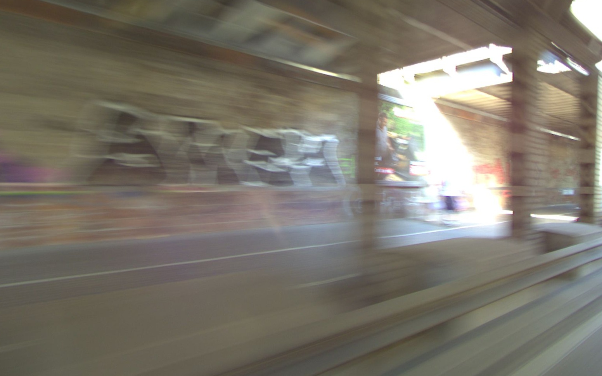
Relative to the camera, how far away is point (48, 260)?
19.7 feet

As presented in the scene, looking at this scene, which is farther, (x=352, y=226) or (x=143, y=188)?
(x=352, y=226)

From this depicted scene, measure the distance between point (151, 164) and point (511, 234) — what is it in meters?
6.84

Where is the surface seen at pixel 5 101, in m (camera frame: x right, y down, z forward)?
(-4.96, -1.40, 6.71)

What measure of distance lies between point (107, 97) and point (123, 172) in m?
1.44

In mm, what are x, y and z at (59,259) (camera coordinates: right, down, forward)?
(-3693, 1053, 6087)

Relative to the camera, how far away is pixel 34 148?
6.99 metres

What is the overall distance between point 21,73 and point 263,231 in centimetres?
543

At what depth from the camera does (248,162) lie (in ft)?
31.5

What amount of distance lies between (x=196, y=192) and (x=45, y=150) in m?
2.83

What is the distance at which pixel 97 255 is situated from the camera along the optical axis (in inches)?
253

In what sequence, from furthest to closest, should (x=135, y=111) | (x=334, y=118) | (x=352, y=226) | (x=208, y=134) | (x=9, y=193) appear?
1. (x=334, y=118)
2. (x=352, y=226)
3. (x=208, y=134)
4. (x=135, y=111)
5. (x=9, y=193)

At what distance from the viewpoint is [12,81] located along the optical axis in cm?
677

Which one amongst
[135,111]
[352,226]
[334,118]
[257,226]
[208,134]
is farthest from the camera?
[334,118]

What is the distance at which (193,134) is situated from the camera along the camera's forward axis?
344 inches

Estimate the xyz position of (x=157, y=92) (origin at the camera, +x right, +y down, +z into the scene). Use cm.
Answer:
(-301, -193, 824)

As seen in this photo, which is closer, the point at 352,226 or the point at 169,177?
the point at 169,177

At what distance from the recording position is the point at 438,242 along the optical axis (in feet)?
26.8

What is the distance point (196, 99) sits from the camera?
877 centimetres

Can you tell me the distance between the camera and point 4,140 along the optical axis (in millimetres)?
6724

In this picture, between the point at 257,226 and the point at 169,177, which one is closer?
the point at 169,177

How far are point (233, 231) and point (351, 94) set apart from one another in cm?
647

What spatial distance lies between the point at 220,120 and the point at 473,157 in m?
11.9
